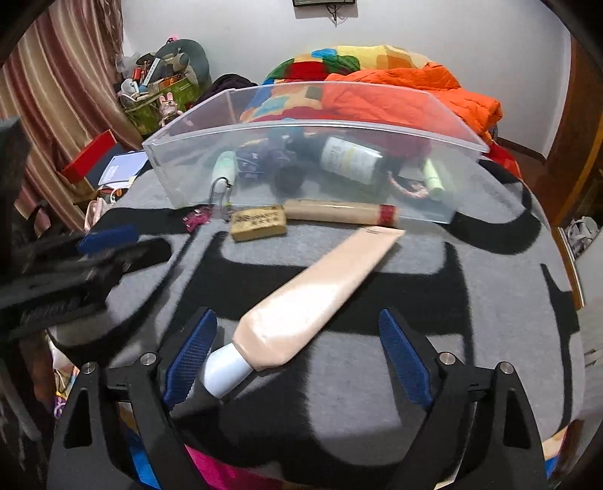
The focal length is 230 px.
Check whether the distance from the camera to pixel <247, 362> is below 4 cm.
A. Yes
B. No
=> B.
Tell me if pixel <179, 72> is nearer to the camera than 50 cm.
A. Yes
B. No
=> B.
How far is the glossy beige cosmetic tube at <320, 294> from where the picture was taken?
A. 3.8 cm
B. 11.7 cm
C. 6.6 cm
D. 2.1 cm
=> B.
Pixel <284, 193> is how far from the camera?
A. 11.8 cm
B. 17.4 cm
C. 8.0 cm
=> B.
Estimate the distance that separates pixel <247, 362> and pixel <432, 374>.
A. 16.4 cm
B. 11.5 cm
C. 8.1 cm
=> C.
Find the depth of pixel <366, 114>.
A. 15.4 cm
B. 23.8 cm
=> B.
